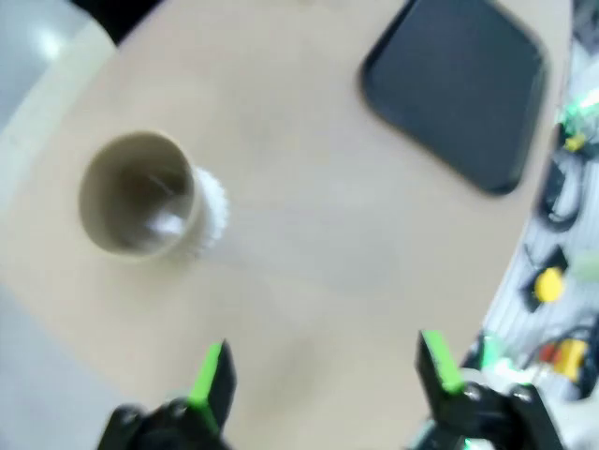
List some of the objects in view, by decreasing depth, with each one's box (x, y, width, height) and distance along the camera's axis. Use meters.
1. yellow and black object: [522, 246, 46, 66], 0.523 m
2. yellow and black object: [554, 338, 35, 45], 0.473 m
3. black tray: [361, 0, 185, 195], 0.408 m
4. beige cup: [79, 131, 125, 130], 0.198 m

